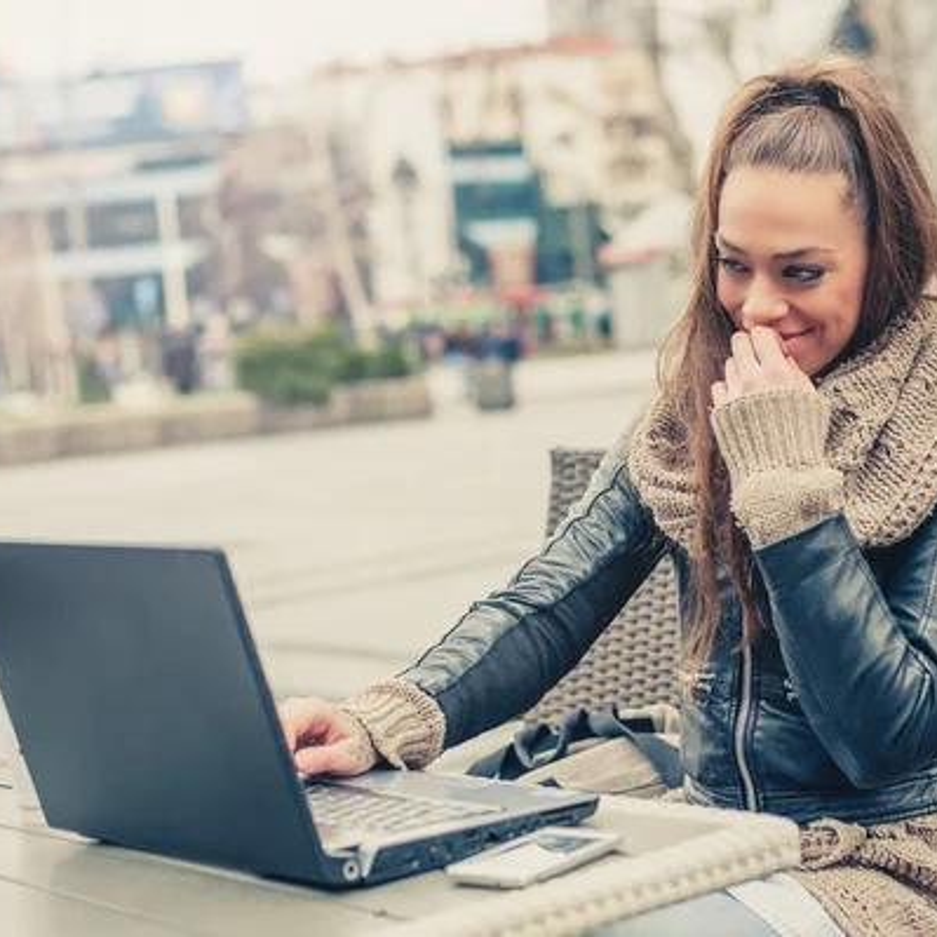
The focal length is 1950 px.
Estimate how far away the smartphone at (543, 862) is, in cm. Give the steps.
Edges: (460, 885), (608, 832)
True span across the view ≈ 12.3 cm
Span in the image = √((608 − 460)² + (885 − 832)²) = 157 px
Distance from the camera = focal length × true span / span in the image = 1950 × 12.3 / 157 = 152.8 cm
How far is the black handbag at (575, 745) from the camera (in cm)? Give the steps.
Edges: (468, 771), (681, 766)
True span across the view ≈ 27.2 cm
Span in the image = √((681 − 468)² + (771 − 766)²) = 213 px
Distance from the camera = focal length × true span / span in the image = 1950 × 27.2 / 213 = 249.0 cm
